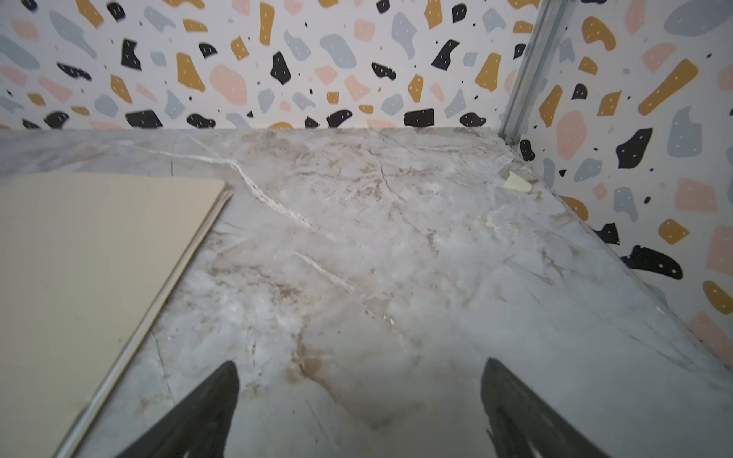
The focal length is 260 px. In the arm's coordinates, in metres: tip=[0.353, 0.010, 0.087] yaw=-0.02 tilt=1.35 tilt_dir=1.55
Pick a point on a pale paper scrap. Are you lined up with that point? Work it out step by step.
Pale paper scrap: at (515, 183)
Where the gripper would land if lowered straight down: (356, 436)
Error right in the picture ≈ 0.203 m
Error up in the picture ≈ 0.246 m
Picture right, in the arm's axes = (cos(yaw), sin(yaw)) = (cos(-0.02), sin(-0.02)) = (1.000, -0.020)
Picture up, in the arm's axes = (-sin(yaw), cos(yaw)) = (0.020, 1.000)
Move = error right × picture right + error up × picture up = 0.203 × (1.000, -0.020) + 0.246 × (0.020, 1.000) = (0.208, 0.242) m
Goal = tip + move = (0.353, 0.010) + (0.208, 0.242) = (0.561, 0.252) m
Length of the move = √(0.208² + 0.242²) = 0.319 m
Lined up (within 0.02 m)? 0.319 ≥ 0.02, so no
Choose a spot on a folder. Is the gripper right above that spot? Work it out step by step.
Folder: at (91, 278)
Where the gripper would land if lowered straight down: (356, 436)
Error right in the picture ≈ -0.224 m
Error up in the picture ≈ 0.102 m
Picture right, in the arm's axes = (cos(yaw), sin(yaw)) = (cos(-0.02), sin(-0.02)) = (1.000, -0.020)
Picture up, in the arm's axes = (-sin(yaw), cos(yaw)) = (0.020, 1.000)
Move = error right × picture right + error up × picture up = -0.224 × (1.000, -0.020) + 0.102 × (0.020, 1.000) = (-0.222, 0.106) m
Goal = tip + move = (0.353, 0.010) + (-0.222, 0.106) = (0.131, 0.116) m
Length of the move = √((-0.222)² + 0.106²) = 0.246 m
Lined up (within 0.02 m)? 0.246 ≥ 0.02, so no
